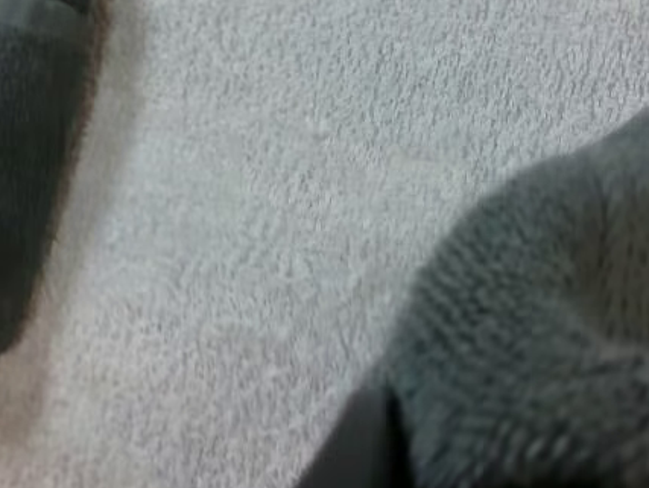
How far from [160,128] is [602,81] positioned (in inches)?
6.50

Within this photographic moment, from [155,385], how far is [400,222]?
4.15 inches

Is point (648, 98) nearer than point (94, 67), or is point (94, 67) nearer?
point (648, 98)

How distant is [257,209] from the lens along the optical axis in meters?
0.32

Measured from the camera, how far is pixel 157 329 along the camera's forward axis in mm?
334

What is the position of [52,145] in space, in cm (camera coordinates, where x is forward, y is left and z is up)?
(36.0, 10.2, 3.7)

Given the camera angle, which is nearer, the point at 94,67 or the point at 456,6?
the point at 456,6

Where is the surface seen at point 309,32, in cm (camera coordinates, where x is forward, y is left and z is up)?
(33.0, 0.5, 7.5)

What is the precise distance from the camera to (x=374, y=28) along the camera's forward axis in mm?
317

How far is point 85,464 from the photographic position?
1.101 feet

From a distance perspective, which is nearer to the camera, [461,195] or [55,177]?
[461,195]

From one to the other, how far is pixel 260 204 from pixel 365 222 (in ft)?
0.14

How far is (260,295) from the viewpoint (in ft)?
1.04

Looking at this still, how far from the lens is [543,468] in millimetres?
85

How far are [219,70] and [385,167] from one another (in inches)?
3.22

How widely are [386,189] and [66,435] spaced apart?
0.486ft

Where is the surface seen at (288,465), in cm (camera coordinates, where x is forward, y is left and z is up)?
(29.8, 1.2, -7.1)

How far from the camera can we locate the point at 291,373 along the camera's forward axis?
304mm

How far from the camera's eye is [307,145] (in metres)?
0.32

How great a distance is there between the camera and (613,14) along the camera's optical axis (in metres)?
0.28

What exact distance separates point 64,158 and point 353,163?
123mm
